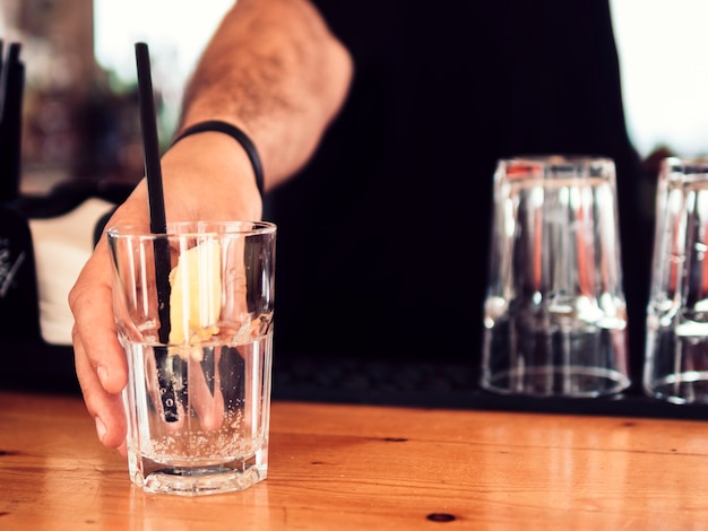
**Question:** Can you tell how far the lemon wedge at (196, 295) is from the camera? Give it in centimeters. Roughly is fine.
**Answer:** 65 cm.

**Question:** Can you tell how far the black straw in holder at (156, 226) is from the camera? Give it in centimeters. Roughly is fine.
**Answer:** 67 cm.

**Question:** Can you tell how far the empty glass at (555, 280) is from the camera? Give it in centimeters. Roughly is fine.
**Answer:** 86 cm.

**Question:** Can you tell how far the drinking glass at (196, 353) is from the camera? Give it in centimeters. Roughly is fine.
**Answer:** 66 cm.

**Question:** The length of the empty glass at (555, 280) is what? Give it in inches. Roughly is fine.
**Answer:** 5 in.

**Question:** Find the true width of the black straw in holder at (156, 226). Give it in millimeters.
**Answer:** 6 mm.

